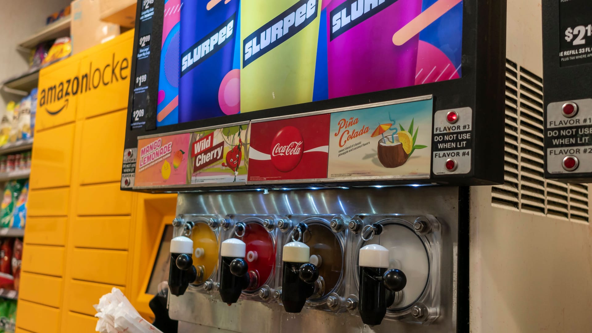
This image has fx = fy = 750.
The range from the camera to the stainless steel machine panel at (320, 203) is 1.48 m.
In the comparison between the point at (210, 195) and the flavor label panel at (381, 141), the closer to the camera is the flavor label panel at (381, 141).
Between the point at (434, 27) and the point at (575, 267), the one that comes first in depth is the point at (434, 27).
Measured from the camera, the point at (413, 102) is 1.29 m away.
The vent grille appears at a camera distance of 1.46 m.
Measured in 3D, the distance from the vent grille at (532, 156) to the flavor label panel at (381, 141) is 0.34 m.
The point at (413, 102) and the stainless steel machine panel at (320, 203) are 0.30 m apart.
